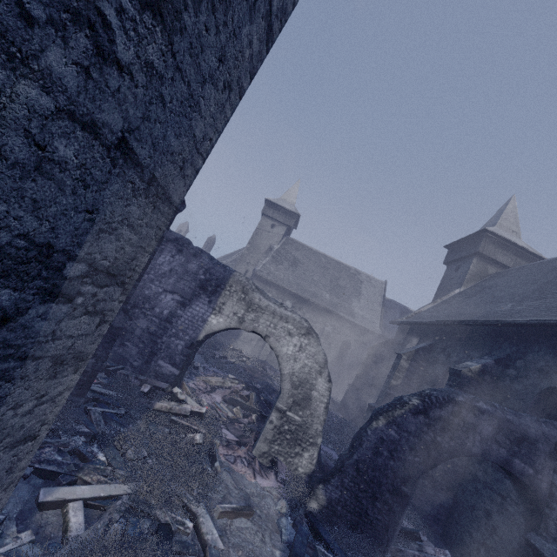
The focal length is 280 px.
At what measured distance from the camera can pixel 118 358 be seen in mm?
8273

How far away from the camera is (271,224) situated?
101ft

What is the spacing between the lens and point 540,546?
5.02 meters

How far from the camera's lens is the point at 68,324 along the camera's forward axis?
2406 mm

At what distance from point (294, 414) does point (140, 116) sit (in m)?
7.53

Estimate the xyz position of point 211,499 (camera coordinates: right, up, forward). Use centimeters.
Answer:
(-126, -420, 528)

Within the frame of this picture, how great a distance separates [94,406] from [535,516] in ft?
33.1

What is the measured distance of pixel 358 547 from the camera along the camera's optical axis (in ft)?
17.9

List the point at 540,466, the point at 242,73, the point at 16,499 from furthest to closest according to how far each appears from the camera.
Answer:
the point at 540,466, the point at 16,499, the point at 242,73

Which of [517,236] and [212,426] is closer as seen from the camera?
[212,426]

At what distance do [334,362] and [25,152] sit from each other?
27072 mm

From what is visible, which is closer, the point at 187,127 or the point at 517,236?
the point at 187,127

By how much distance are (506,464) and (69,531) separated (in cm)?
809

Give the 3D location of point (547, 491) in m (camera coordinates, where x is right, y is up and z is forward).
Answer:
(5.77, -4.55, 5.96)

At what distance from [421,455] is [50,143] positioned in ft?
26.3

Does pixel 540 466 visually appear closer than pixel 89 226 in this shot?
No

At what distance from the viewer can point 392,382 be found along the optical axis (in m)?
13.4

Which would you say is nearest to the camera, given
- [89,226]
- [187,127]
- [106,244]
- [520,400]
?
[89,226]

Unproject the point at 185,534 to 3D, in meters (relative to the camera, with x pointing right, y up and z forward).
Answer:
(-1.39, -3.84, 4.17)

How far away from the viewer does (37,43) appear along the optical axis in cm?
132

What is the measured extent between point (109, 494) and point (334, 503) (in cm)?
468

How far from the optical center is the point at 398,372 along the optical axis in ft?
44.3

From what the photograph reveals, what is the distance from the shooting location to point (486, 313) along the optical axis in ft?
38.3
